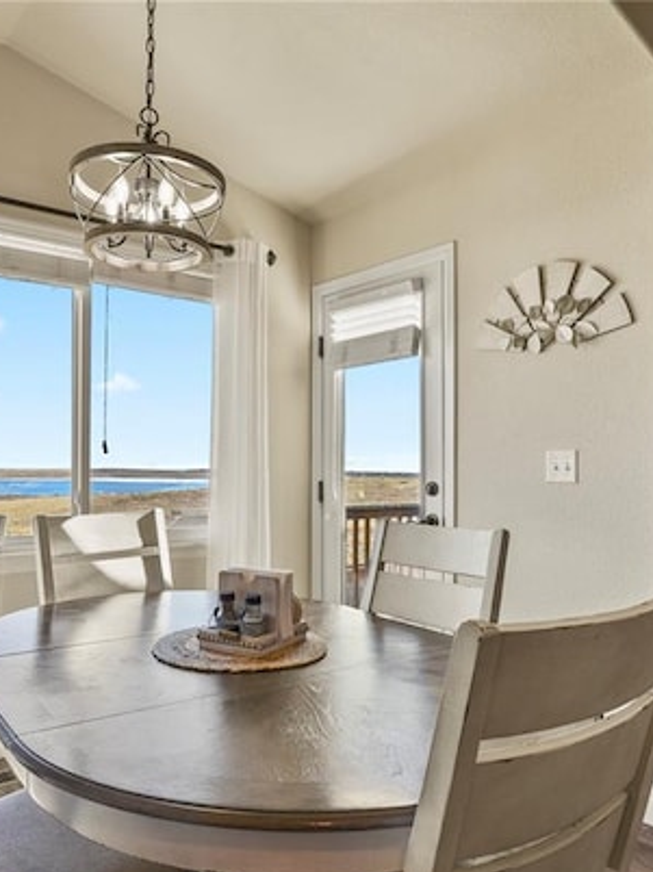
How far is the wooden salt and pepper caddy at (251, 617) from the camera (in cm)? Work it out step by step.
Edge pixels: (198, 630), (306, 630)
True span ≈ 23.5 cm
Apparent span = 306 − 198 = 108 px
Focal length ≈ 710 px
Depth = focal length × true span ÷ apparent span = 710 × 23.5 ÷ 108 = 154.5 cm
